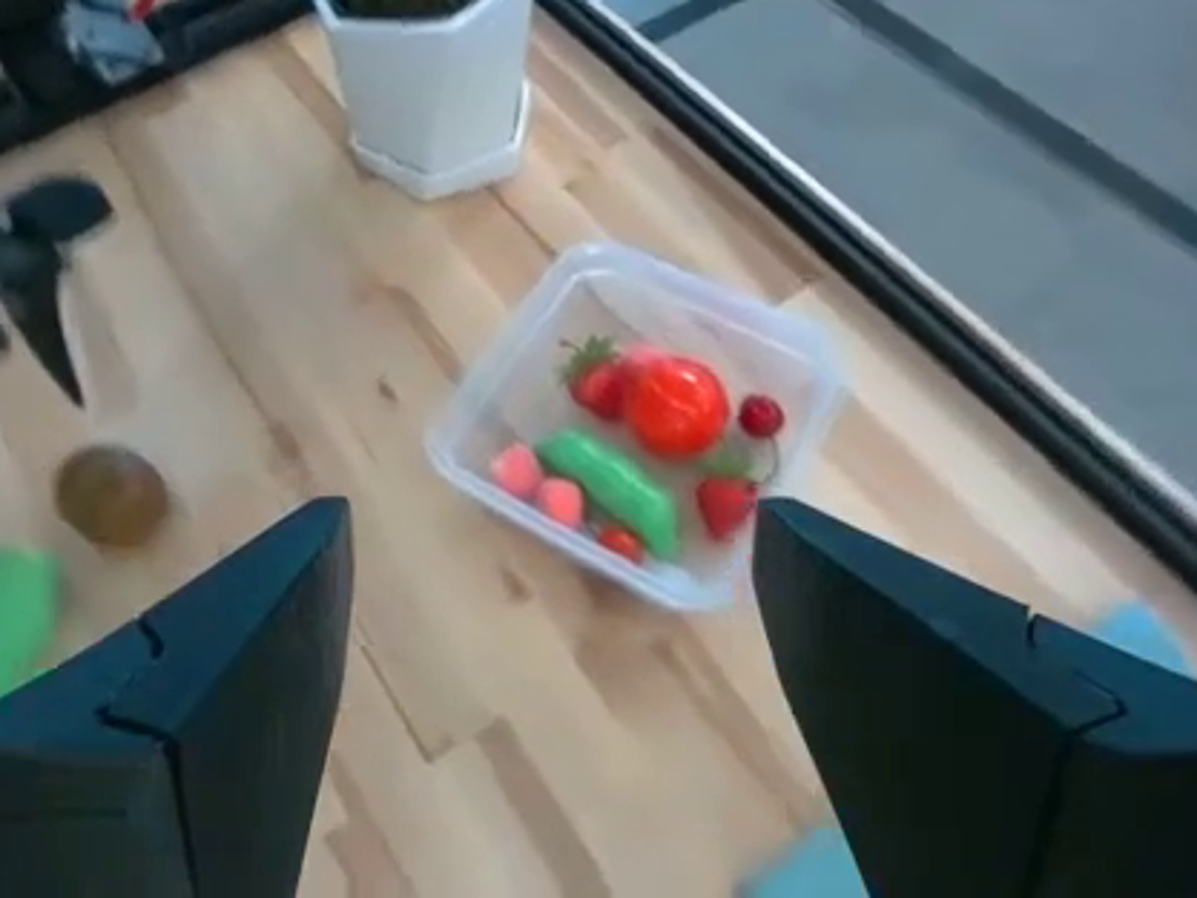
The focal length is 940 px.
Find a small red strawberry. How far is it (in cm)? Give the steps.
Pixel: (598, 377)
Opposite edges: (592, 412), (601, 335)
Size in the image = √((601 - 592)² + (412 - 335)²) = 78 px
Actual size ≈ 4.4 cm
Distance from the camera = focal length · actual size / size in the image = 940 · 4.4 / 78 = 53.0 cm
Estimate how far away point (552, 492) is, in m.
0.488
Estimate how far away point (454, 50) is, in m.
0.548
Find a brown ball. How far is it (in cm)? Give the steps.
Pixel: (107, 483)
Opposite edges: (67, 462), (157, 529)
Size in the image = √((157 - 67)² + (529 - 462)²) = 112 px
Actual size ≈ 6.0 cm
Distance from the camera = focal length · actual size / size in the image = 940 · 6.0 / 112 = 50.4 cm
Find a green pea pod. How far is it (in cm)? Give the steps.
Pixel: (581, 457)
Opposite edges: (556, 437), (676, 534)
Size in the image = √((676 - 556)² + (534 - 437)²) = 154 px
Actual size ≈ 8.1 cm
Distance from the camera = focal length · actual size / size in the image = 940 · 8.1 / 154 = 49.4 cm
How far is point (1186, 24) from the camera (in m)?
1.903
